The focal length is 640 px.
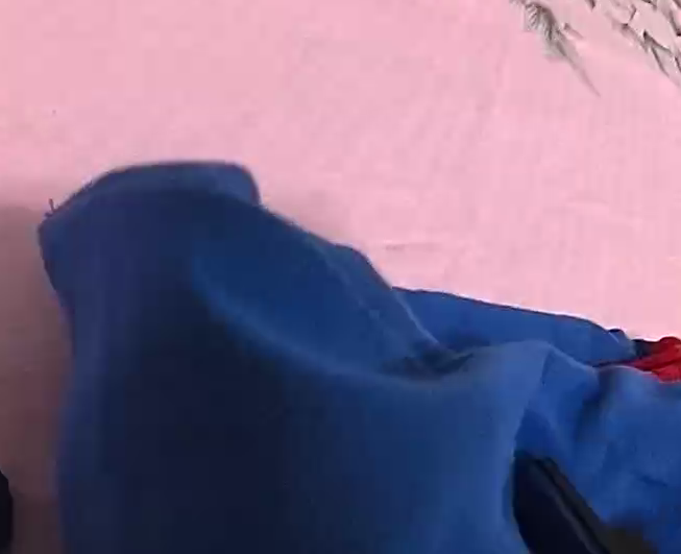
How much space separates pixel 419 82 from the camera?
217 mm

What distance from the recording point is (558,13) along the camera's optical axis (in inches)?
11.82

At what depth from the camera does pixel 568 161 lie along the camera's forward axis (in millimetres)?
239

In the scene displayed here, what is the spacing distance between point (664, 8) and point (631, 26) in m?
0.09

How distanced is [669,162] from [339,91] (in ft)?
0.62

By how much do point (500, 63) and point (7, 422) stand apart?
0.729 ft

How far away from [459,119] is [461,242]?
53mm

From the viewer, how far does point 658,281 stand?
235 mm

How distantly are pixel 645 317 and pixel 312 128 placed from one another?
0.14 m

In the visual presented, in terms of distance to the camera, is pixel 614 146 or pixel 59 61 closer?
pixel 59 61

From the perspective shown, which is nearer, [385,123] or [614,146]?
[385,123]

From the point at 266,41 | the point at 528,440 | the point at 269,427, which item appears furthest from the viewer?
the point at 266,41

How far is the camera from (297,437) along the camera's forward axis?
0.264 ft

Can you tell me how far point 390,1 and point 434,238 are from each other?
0.11 metres

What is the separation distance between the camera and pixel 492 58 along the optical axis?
247 millimetres

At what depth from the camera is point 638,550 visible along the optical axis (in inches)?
3.39

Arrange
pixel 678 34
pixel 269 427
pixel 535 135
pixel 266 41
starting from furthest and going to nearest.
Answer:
pixel 678 34
pixel 535 135
pixel 266 41
pixel 269 427

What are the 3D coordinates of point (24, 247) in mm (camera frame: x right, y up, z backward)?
(-70, 7, -130)

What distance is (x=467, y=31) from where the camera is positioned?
248 mm

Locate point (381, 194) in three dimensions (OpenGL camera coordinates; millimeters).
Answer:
(12, 24, -184)

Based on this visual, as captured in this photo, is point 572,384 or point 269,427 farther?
point 572,384

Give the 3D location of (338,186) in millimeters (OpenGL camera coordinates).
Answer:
(0, 25, -178)

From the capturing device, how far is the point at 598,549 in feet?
0.29
